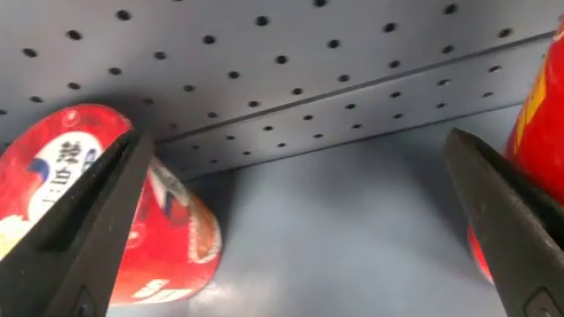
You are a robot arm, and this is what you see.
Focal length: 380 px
Distance (the red noodle cup at column 183, row 230, the pegboard wall at column 280, row 29) = 0.111 m
distant one of the red noodle cup at column 183, row 230, the pegboard wall at column 280, row 29 = the red noodle cup
foreground pick, the spot at pixel column 223, row 60 vs the grey shelf at column 362, row 235 = the spot at pixel column 223, row 60
distance camera to the spot at pixel column 286, row 102 = 0.204 m
